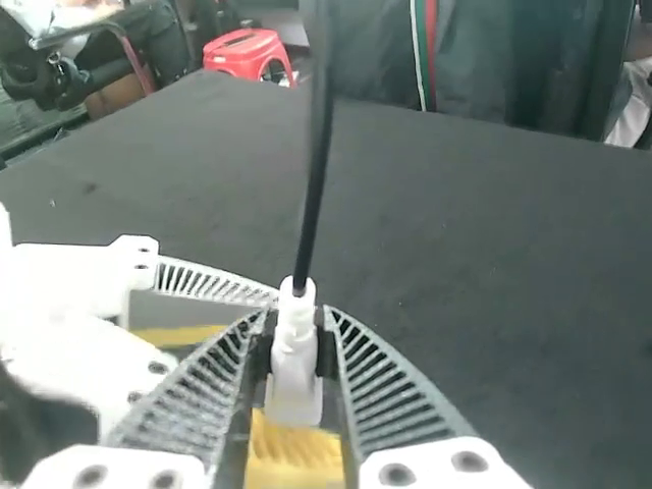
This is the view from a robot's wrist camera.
Prompt: In terms of distance from the camera, by what margin does the point at <283, 113> exceed the point at <329, 259> (inches)?
Response: Just about 7.2 inches.

Prompt: Roughly how far is the point at <283, 113> from the point at <601, 274> in the actual scene (inches)?
Response: That's roughly 14.4 inches.

Prompt: Which sits further from the lens, the point at <194, 411> or the point at <195, 132>?
Response: That would be the point at <195, 132>.

Prompt: Determine whether the point at <260, 210> is located at a distance greater than 35 inches from the camera.
Response: No.

Prompt: Say the depth of the point at <493, 204>. I need it in inches.
Response: 14.4 inches.

Prompt: Depth of the point at <601, 274> from the viewer (inches)?
Response: It's 11.9 inches away.

